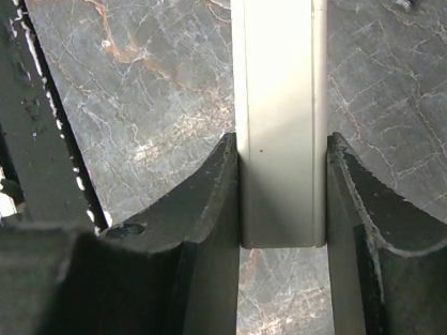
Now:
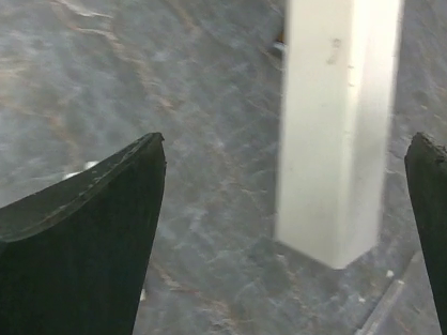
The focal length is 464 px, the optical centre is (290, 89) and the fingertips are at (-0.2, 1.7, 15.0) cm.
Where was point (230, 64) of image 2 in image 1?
[354, 27]
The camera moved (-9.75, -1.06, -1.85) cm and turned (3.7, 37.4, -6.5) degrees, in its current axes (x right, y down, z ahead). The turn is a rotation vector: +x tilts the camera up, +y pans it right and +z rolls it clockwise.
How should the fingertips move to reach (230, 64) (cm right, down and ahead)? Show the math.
Same point in image 1: (354, 27)
Lens distortion: small
With the camera's turn undone = (354, 27) rotated by (-3.7, -37.4, 6.5) degrees = (35, 41)
Parallax in x = 35 - 230 = -195 px
Pixels from centre = 35 - 290 = -255 px
Depth = (focal length * move right - pixels from centre * move ahead) / parallax = (464 * (-9.75) - (-255) * (-1.85)) / (-195) = (-4524 - 471.75) / (-195) = -4995.75 / (-195) = 25.6 cm
Right of the camera = (x - centre x) * depth / focal length = (230 - 290) * 25.6 / 464 = -3.3 cm
Down from the camera = (y - centre y) * depth / focal length = (64 - 89) * 25.6 / 464 = -1.4 cm
Offset = (right, down, depth) - fingertips = (-3.3, -1.4, 25.6) - (-0.2, 1.7, 15.0) = (-3.1, -3.1, 10.6) cm
Between the fingers? no
